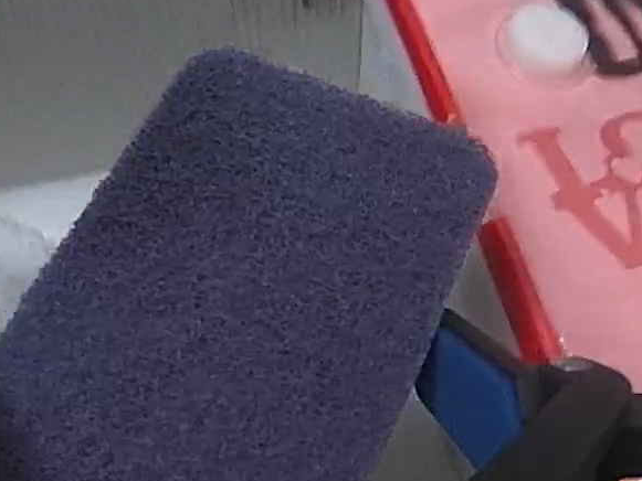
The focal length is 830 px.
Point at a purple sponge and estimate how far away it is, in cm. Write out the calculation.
Pixel: (203, 375)
Edges: (56, 253), (396, 415)
Size in pixels = sqrt((396 - 56)^2 + (415 - 253)^2) = 377 px
Actual size ≈ 6.3 cm
Distance = focal length * actual size / size in pixels = 830 * 6.3 / 377 = 13.9 cm
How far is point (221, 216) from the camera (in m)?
0.142
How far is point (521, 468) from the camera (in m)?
0.074
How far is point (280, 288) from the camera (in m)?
0.134
